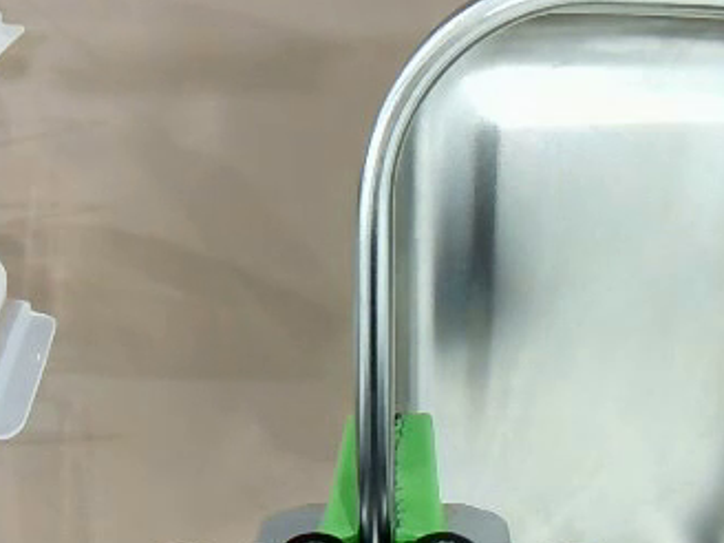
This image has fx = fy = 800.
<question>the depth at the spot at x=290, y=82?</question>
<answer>35.5 centimeters</answer>
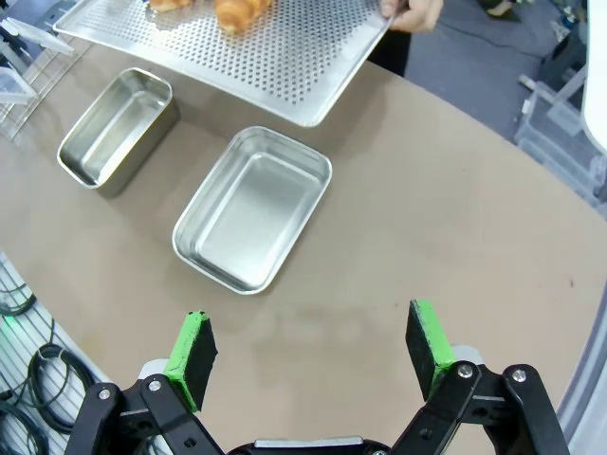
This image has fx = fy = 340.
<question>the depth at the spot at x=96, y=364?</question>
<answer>38.1 centimeters</answer>
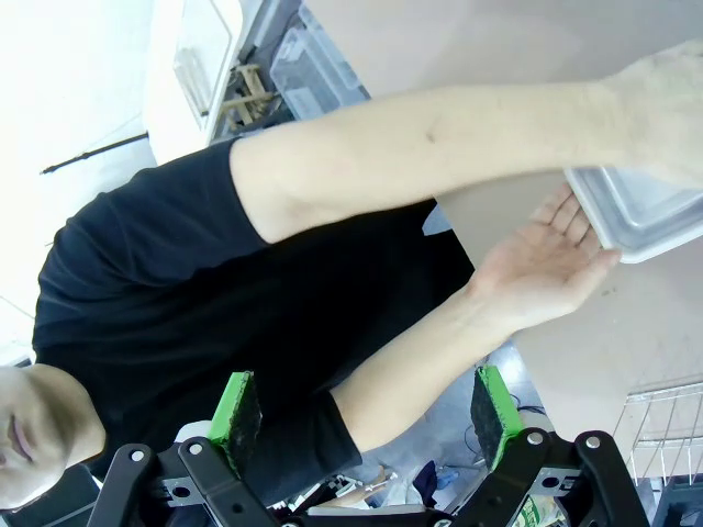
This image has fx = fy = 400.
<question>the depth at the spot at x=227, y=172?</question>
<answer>31.1 centimeters</answer>
